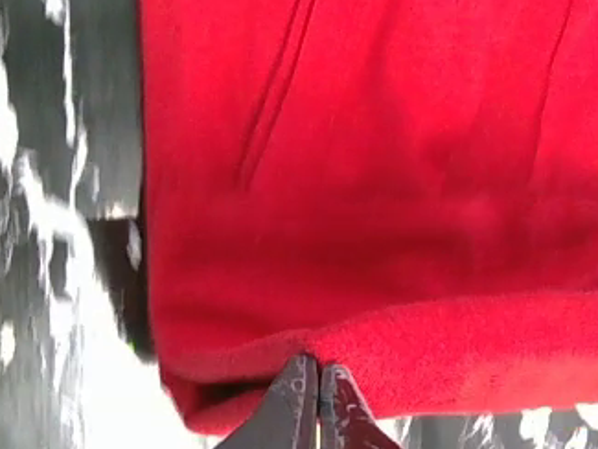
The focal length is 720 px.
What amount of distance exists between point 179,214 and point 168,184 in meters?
0.012

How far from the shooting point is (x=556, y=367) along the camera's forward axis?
172 mm

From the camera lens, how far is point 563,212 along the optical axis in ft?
1.188

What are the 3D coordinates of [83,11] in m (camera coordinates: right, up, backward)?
(-0.079, 0.077, -0.274)

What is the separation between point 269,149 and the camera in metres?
0.299

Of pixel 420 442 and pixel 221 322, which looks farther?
pixel 420 442

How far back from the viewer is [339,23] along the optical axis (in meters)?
0.306

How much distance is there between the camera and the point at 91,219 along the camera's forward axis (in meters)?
0.280

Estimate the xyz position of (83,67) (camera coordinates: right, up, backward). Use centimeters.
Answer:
(-8.0, 5.8, -27.5)

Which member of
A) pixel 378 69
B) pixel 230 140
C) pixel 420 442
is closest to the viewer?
pixel 230 140

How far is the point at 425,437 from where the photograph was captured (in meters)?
0.350

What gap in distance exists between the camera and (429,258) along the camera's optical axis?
0.324m

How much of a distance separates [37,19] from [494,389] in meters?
0.206

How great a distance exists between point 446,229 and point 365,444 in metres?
0.244

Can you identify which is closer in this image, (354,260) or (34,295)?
(34,295)

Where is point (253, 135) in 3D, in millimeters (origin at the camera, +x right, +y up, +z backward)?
(-18, 36, -296)

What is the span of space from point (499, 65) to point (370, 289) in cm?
12.7

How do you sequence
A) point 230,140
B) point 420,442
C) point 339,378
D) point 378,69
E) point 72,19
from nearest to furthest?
point 339,378, point 72,19, point 230,140, point 378,69, point 420,442

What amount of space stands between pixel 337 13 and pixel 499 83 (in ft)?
0.297

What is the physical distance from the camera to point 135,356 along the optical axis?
29.0 centimetres

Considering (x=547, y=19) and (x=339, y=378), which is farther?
(x=547, y=19)

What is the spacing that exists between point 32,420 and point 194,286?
0.266 feet

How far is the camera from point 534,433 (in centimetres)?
37.9
